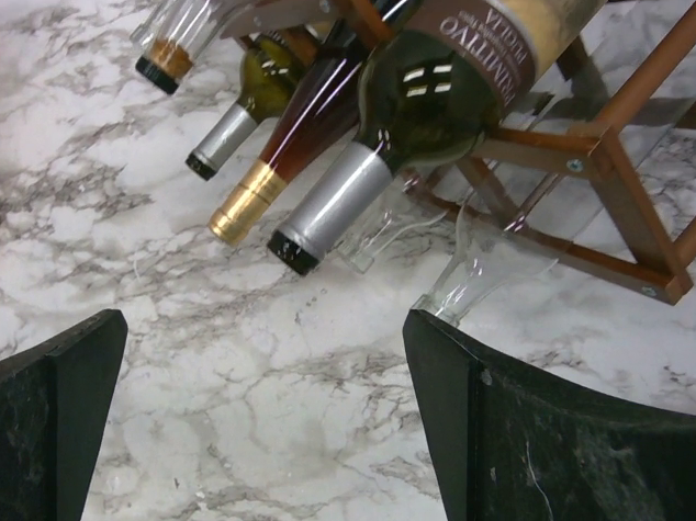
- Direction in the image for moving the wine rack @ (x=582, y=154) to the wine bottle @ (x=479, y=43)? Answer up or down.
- up
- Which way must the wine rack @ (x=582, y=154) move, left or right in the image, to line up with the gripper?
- left
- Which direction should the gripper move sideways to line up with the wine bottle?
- right
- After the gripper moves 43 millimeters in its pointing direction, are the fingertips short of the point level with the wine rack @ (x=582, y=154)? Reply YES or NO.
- YES
